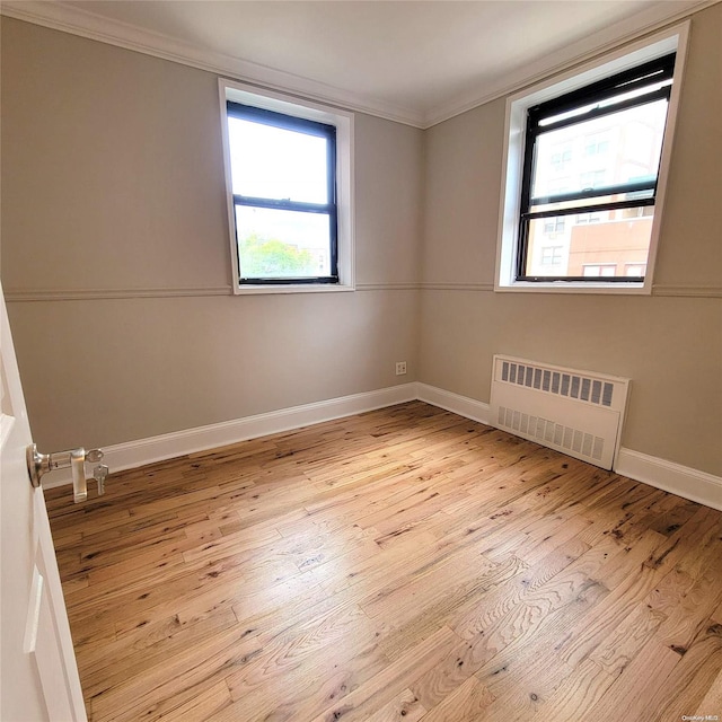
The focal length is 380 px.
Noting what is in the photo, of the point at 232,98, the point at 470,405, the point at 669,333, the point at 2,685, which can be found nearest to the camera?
the point at 2,685

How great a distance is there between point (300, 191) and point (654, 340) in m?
2.54

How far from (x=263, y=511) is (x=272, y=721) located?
100 cm

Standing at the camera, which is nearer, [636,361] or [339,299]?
[636,361]

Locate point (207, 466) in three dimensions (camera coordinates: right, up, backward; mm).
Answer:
(-995, -682, -2469)

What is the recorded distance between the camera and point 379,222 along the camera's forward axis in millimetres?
3227

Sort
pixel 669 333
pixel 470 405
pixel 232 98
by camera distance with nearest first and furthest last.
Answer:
pixel 669 333 < pixel 232 98 < pixel 470 405

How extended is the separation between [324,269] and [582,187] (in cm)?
190

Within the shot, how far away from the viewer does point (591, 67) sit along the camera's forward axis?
2221 mm

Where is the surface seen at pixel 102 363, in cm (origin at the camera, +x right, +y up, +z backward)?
(-155, -2, -228)

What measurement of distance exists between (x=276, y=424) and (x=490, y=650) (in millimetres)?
2095

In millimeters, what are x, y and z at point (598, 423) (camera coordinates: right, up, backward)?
(1490, -393, -2396)

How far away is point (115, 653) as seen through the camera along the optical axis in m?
1.27

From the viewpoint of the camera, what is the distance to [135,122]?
2.18 metres

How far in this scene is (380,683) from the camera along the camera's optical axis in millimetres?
1175

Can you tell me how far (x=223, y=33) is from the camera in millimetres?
2125

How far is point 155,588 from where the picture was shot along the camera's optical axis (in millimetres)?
1532

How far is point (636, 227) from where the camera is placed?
2.23 metres

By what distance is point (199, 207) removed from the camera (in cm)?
243

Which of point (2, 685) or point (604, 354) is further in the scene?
point (604, 354)

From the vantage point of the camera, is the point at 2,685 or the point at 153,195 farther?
the point at 153,195

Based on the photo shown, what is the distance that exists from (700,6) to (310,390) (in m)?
3.09

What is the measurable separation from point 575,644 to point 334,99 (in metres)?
3.37
